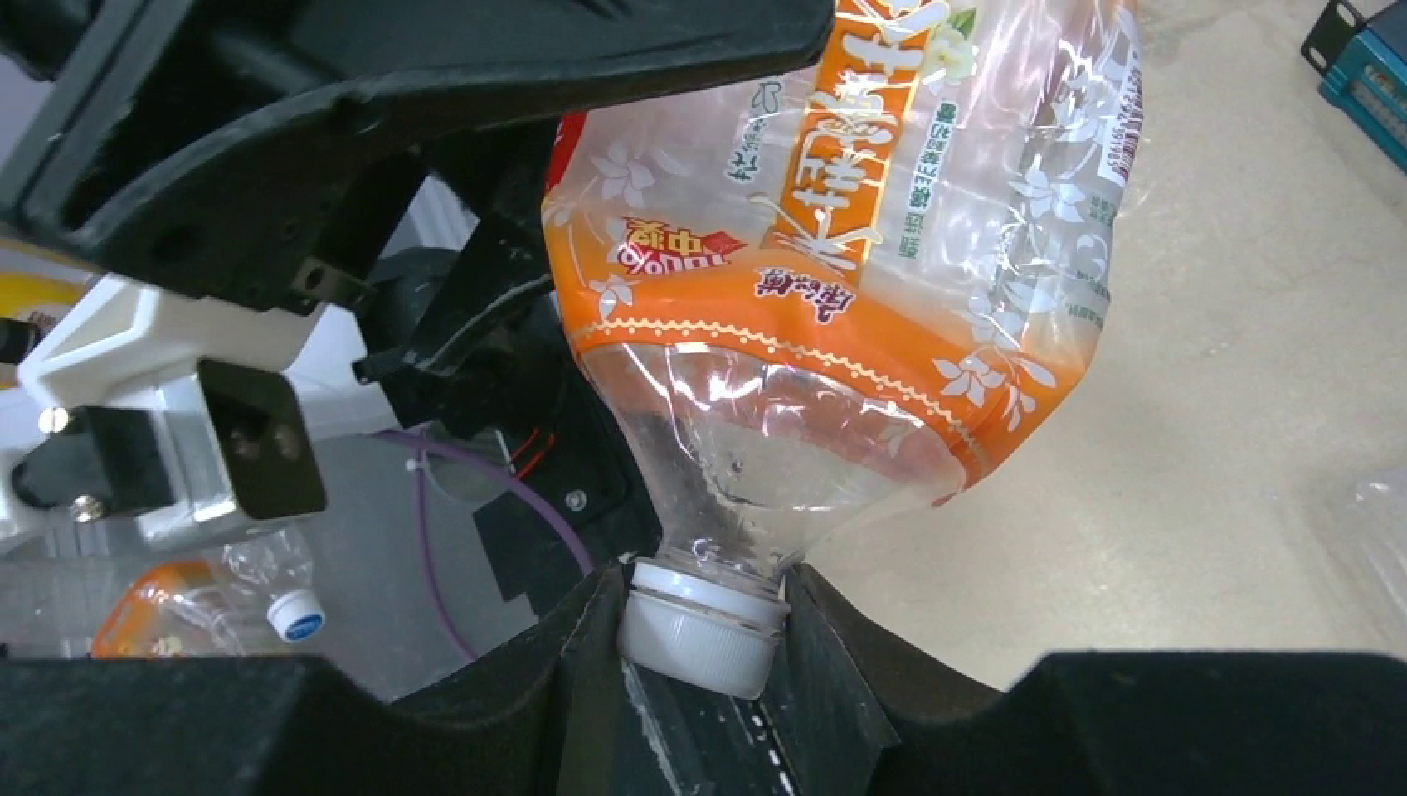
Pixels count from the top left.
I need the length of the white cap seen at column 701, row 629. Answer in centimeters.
2.7
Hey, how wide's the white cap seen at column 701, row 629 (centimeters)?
1.7
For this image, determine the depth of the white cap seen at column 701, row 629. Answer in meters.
0.122
